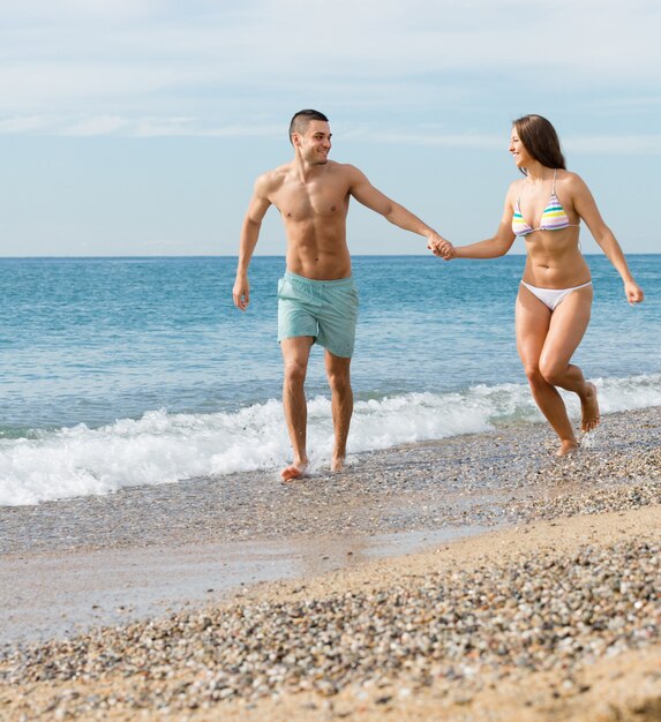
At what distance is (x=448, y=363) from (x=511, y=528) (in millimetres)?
10493

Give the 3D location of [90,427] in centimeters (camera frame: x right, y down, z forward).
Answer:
(-235, 65, 1054)

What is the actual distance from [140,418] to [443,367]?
18.5 ft

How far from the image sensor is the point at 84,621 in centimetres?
439

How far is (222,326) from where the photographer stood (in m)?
23.9

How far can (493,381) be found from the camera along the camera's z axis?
13.9m

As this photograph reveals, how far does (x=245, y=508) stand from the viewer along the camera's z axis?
6648 mm

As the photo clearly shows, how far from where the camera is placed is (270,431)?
32.2 feet

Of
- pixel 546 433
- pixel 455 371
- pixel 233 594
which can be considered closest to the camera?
pixel 233 594

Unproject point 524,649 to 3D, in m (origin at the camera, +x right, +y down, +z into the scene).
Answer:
(0.57, 0.85, 3.15)

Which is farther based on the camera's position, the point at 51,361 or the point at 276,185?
the point at 51,361

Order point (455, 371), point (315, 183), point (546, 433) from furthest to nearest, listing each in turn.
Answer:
point (455, 371), point (546, 433), point (315, 183)

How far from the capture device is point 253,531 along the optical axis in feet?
19.5

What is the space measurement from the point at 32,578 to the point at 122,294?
3652 centimetres

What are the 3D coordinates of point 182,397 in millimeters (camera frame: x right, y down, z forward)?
(-1732, 426, 12617)

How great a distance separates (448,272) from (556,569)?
69273 millimetres

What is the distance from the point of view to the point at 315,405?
36.5ft

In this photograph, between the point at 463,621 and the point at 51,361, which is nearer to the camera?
the point at 463,621

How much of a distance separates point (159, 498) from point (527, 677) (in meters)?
4.60

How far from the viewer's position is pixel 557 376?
22.8 ft

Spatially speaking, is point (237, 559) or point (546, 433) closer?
point (237, 559)

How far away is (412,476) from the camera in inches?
288

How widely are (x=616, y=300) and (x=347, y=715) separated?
111ft
